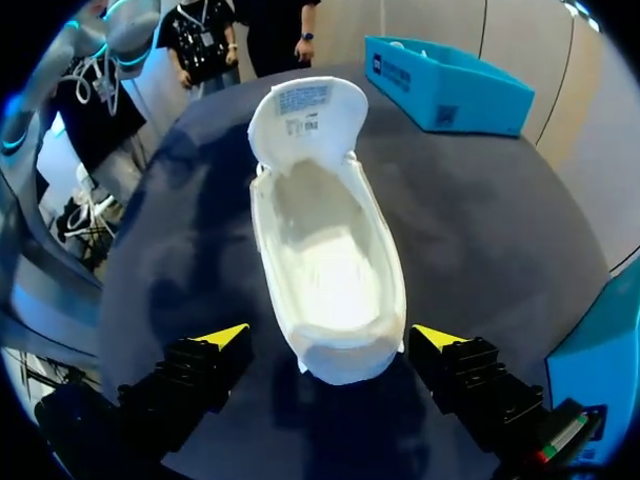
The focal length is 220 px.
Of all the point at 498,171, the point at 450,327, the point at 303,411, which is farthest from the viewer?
the point at 498,171

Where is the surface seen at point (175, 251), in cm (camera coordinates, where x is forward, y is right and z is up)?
(26.6, -20.6, -1.4)

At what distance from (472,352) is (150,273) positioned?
0.362 meters

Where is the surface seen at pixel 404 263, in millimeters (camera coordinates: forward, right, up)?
(218, 88, -24)

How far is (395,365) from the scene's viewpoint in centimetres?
16.7

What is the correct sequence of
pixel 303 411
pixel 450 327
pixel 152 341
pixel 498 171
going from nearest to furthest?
1. pixel 303 411
2. pixel 450 327
3. pixel 152 341
4. pixel 498 171

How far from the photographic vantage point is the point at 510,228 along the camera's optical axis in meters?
0.219

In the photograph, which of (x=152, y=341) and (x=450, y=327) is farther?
(x=152, y=341)

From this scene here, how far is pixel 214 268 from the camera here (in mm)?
243

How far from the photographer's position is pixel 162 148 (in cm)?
46.4

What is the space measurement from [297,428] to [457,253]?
246 millimetres

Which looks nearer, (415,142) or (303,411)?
(303,411)

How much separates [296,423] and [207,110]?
30.76 inches

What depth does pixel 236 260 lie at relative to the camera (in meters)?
0.245

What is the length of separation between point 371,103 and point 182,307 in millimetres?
512

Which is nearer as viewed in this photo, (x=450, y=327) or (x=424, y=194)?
(x=450, y=327)

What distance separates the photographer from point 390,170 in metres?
0.292

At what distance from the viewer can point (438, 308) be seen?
0.187 m

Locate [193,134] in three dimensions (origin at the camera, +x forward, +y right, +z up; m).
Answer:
(0.464, -0.334, 0.278)

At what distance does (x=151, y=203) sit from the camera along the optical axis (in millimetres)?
337

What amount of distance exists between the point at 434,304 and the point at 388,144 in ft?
0.843

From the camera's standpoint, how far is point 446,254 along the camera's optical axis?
0.216 meters

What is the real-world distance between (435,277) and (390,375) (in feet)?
0.356
